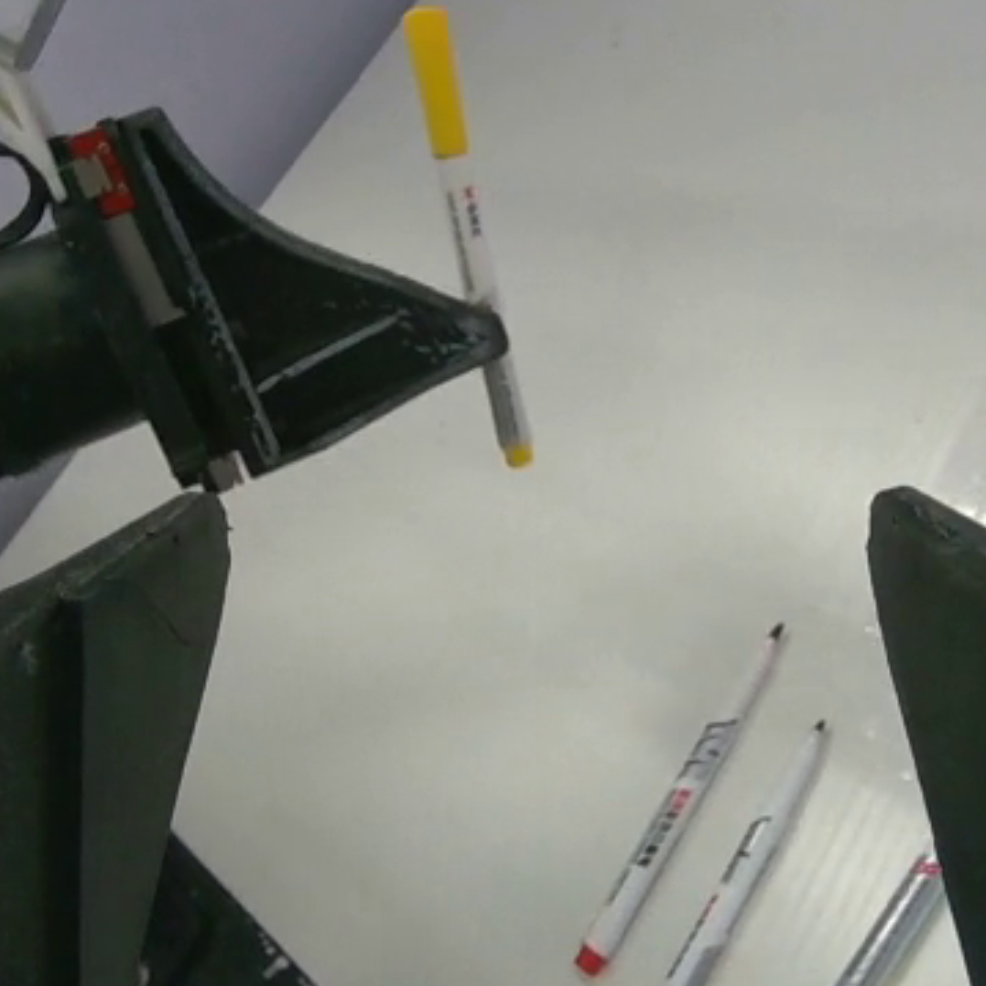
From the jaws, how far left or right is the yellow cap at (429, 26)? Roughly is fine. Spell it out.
Three centimetres left.

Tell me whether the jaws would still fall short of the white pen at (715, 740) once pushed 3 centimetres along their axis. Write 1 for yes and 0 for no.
1

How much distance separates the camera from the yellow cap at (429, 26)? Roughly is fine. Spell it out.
Thirty centimetres.

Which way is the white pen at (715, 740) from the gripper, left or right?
Right.

